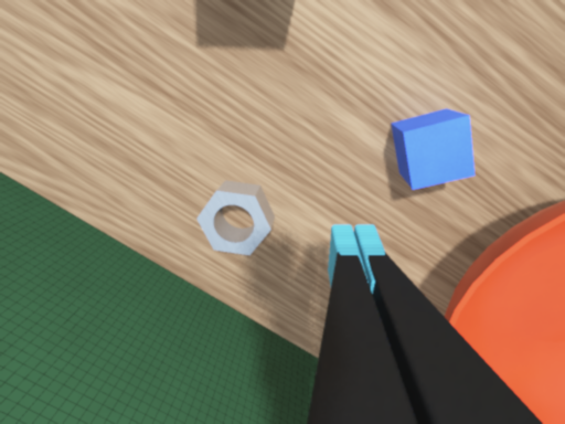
the nut @ (230, 233) depth from viewpoint (cm): 22
the block @ (434, 148) depth from viewpoint (cm): 17
the spot at (365, 91) depth from viewpoint (cm): 19
the spot at (324, 12) depth from viewpoint (cm): 17
the spot at (126, 336) depth from viewpoint (cm): 46
the spot at (220, 46) depth from viewpoint (cm): 19
